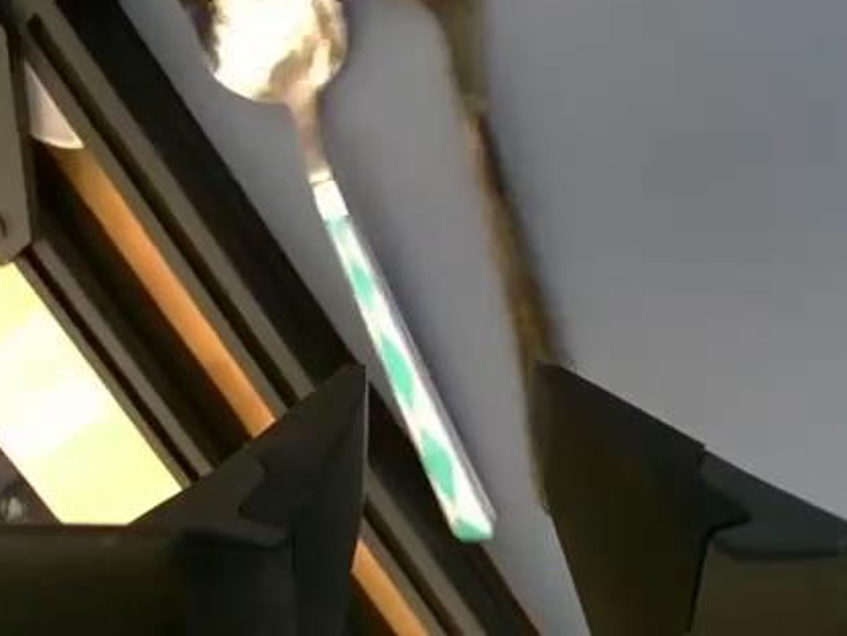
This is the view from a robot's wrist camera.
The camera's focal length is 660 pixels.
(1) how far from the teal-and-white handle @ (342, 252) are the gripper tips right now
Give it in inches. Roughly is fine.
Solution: The gap between the jaw tips and the teal-and-white handle @ (342, 252) is about 2 in.
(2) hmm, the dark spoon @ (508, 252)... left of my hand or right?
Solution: Relative to the end effector, the dark spoon @ (508, 252) falls on the right.
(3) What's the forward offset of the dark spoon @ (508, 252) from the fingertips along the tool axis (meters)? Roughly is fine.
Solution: In the gripper's forward direction, the gap from the tips to the dark spoon @ (508, 252) measures 0.05 m.
